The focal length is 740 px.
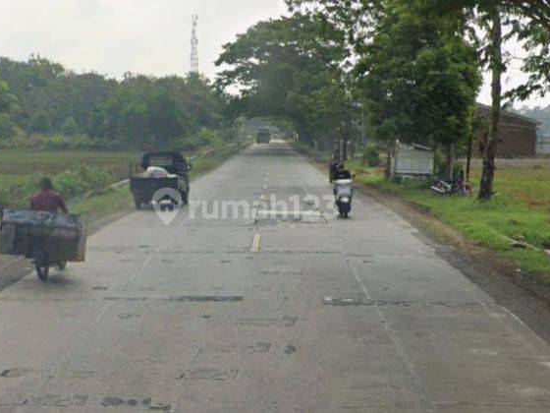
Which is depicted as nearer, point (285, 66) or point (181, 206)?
point (181, 206)

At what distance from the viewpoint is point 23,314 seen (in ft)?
31.9

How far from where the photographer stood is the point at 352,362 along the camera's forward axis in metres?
7.75

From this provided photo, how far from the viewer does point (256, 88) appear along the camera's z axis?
262ft

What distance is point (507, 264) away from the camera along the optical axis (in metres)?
14.7

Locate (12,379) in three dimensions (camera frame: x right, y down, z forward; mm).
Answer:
(-2535, 1664, 7002)

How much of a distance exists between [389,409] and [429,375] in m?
1.15

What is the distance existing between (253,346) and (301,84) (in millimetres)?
61823

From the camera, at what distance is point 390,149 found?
119 feet

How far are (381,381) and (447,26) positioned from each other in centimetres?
879

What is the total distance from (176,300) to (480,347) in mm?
4373

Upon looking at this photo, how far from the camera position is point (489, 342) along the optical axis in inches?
341

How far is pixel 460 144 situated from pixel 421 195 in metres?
2.87

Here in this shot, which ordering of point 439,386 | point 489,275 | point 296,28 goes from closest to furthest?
point 439,386 < point 489,275 < point 296,28

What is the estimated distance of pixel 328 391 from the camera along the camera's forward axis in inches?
266

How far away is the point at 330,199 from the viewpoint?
28609 mm

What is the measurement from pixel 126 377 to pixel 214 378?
2.82ft

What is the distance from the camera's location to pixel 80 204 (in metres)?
26.2

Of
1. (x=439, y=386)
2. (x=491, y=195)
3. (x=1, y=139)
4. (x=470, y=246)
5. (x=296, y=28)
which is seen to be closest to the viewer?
(x=439, y=386)

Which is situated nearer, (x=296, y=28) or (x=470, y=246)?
(x=470, y=246)

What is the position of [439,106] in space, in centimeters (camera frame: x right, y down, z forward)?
(638, -387, 2883)

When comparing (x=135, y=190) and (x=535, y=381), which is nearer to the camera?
(x=535, y=381)

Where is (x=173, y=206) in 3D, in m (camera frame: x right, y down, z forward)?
(-3.42, 0.02, 24.63)
